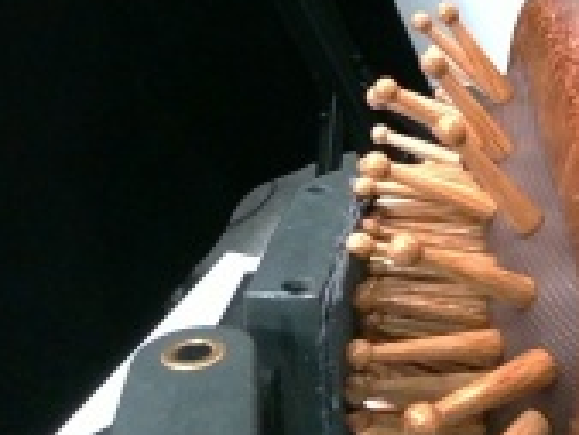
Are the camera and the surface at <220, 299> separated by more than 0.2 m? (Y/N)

Y

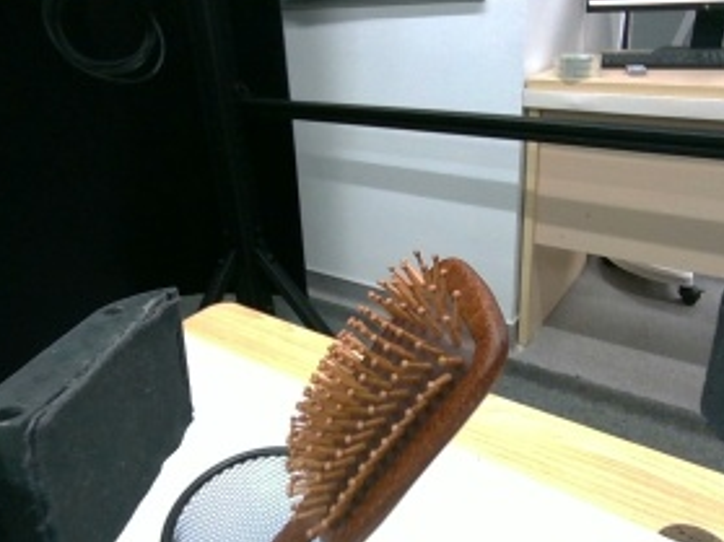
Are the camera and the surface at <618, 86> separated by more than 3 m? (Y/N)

N

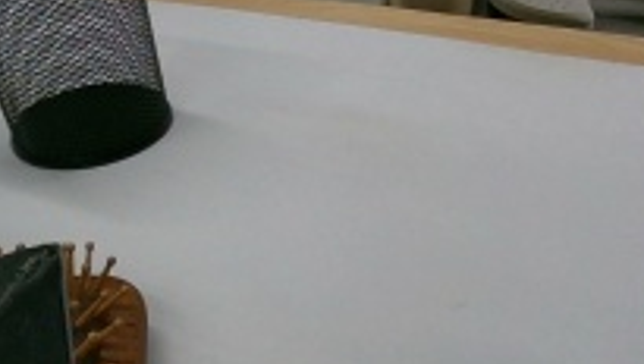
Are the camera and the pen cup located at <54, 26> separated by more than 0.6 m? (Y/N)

N

